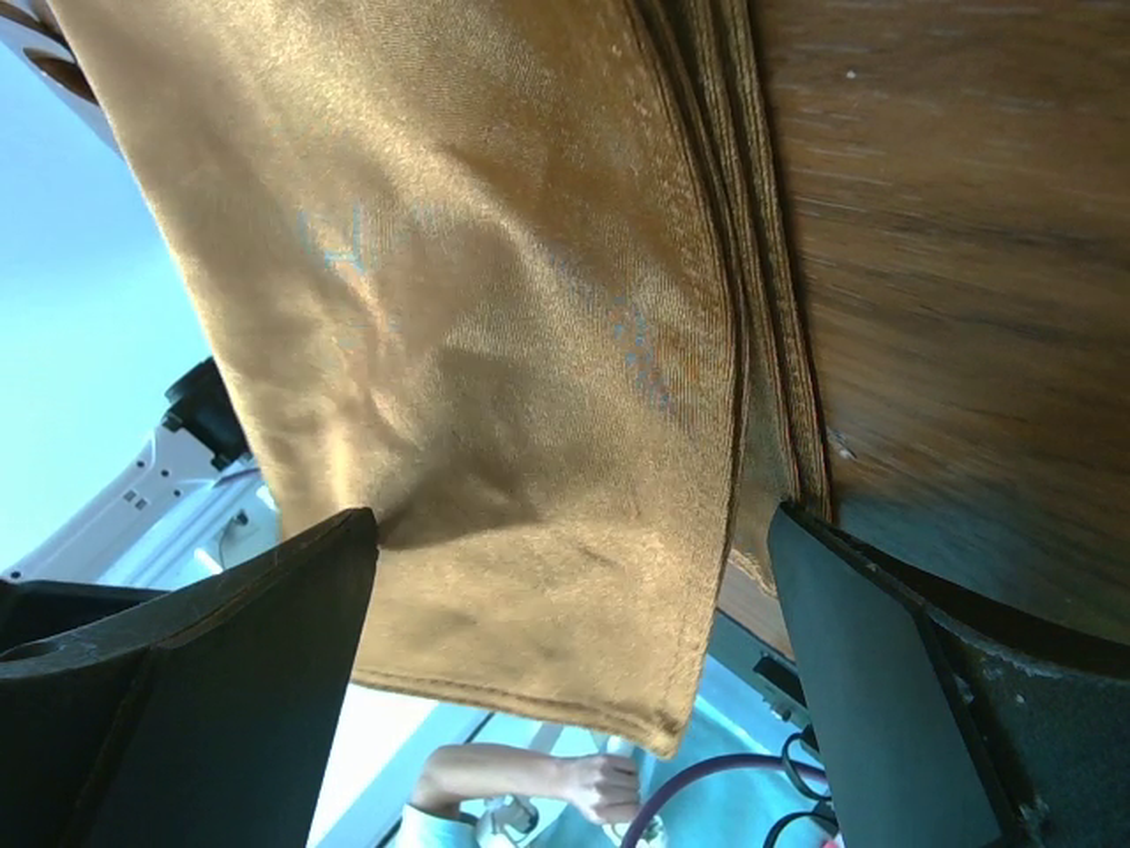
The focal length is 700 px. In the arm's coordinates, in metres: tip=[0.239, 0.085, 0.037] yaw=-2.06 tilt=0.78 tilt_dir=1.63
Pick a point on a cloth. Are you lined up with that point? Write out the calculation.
Cloth: at (468, 230)
Going straight down, the gripper lands at: (572, 518)
Error right in the picture ≈ -0.034 m
Error up in the picture ≈ 0.054 m
Picture right, in the arm's axes = (cos(yaw), sin(yaw)) = (cos(-2.06), sin(-2.06)) = (-0.470, -0.883)
Picture up, in the arm's axes = (-sin(yaw), cos(yaw)) = (0.883, -0.470)
Move = error right × picture right + error up × picture up = -0.034 × (-0.470, -0.883) + 0.054 × (0.883, -0.470) = (0.064, 0.005) m
New position = tip + move = (0.239, 0.085) + (0.064, 0.005) = (0.303, 0.090) m
Length of the move = √(0.064² + 0.005²) = 0.064 m
Lined up (within 0.02 m)? 0.064 ≥ 0.02, so no
